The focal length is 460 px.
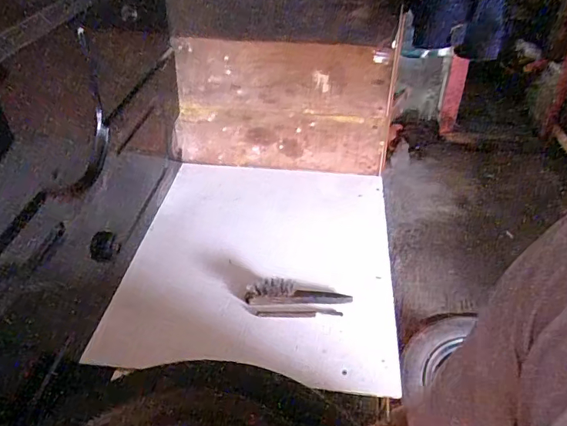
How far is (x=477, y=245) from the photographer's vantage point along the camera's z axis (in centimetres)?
195.0

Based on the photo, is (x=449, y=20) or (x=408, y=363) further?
(x=408, y=363)

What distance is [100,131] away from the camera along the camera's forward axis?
2.659ft

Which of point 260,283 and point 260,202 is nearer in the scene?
point 260,283

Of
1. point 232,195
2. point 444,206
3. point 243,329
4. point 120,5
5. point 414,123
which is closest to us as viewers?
point 243,329

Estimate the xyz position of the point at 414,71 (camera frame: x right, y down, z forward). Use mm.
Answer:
(613, -664, 2135)

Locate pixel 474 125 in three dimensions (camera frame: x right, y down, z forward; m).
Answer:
(1.044, -0.478, 2.490)

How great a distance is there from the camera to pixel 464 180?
91.65 inches

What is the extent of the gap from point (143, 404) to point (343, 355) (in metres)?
0.37

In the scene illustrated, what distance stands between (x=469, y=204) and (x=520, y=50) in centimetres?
81.8

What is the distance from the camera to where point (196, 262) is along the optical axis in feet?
3.27

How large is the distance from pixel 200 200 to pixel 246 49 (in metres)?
0.38

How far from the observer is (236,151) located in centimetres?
123.2

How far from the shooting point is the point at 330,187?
1.18 meters

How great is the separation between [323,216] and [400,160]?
136.1 centimetres

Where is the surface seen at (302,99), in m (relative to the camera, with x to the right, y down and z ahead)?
(0.046, -0.275, 1.109)

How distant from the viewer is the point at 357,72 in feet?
3.44

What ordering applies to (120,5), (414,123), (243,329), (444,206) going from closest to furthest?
(243,329)
(120,5)
(444,206)
(414,123)

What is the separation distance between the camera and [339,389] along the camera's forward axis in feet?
2.61

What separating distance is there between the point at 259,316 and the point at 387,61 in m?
0.63

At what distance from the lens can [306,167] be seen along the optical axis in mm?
1250

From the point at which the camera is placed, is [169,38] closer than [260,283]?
No

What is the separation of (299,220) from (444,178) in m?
1.43
